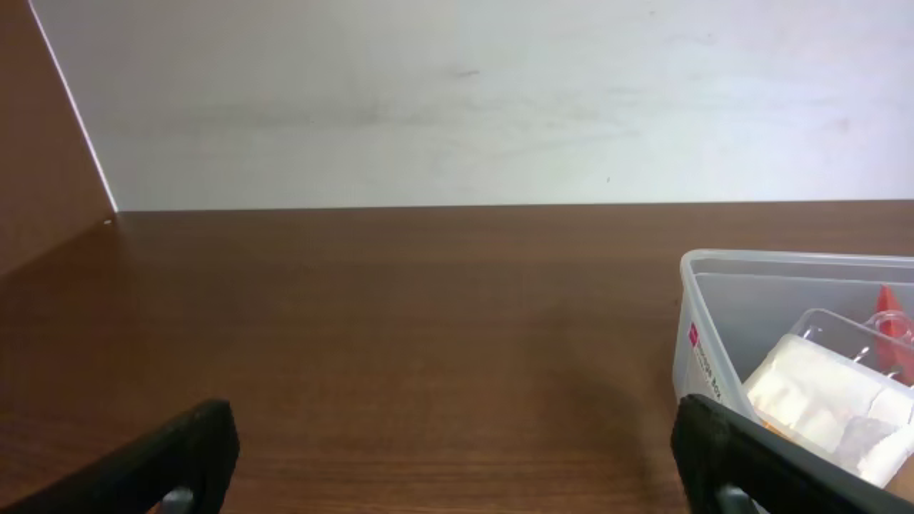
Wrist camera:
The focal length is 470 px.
- In the direction the gripper is pointing, how far off is the container at pixel column 750, row 290?
(A) 0.680 m
(B) 0.356 m
(C) 0.187 m
(D) 0.098 m
- (C)
- My fingers vs the container at pixel column 750, row 290: how far apart, left to right?
(A) 0.188 m to the left
(B) 0.188 m to the right
- (B)
